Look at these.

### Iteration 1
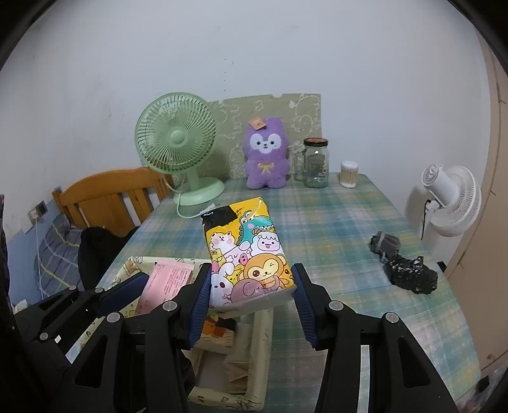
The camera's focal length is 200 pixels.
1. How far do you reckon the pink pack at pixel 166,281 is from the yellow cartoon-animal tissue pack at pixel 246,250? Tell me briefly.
Close to 3.0 inches.

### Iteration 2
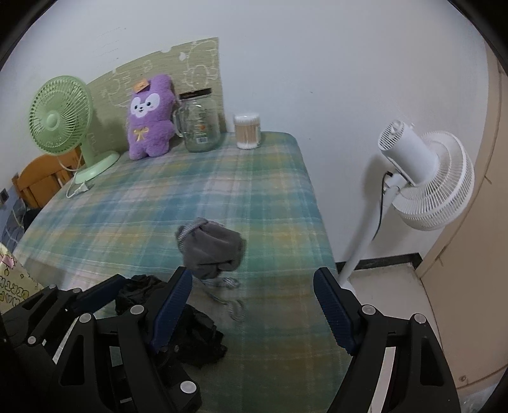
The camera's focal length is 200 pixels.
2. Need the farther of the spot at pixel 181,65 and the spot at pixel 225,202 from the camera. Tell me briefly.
Looks like the spot at pixel 181,65.
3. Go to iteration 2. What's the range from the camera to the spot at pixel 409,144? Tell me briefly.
Approximately 11.6 inches.
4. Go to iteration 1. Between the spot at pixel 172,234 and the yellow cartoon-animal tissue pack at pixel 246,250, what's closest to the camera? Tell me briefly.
The yellow cartoon-animal tissue pack at pixel 246,250.
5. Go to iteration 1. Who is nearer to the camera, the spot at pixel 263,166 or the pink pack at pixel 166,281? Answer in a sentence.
It's the pink pack at pixel 166,281.
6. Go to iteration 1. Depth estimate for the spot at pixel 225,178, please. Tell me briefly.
Maybe 27.3 inches.
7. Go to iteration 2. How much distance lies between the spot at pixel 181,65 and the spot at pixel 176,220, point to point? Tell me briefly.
Straight line: 16.6 inches.
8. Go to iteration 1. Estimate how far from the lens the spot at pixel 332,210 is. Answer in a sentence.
It's about 17.7 inches away.
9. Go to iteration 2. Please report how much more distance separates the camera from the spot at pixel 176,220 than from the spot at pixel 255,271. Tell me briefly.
Roughly 2.4 inches.
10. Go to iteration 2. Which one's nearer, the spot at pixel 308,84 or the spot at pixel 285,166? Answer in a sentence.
It's the spot at pixel 285,166.
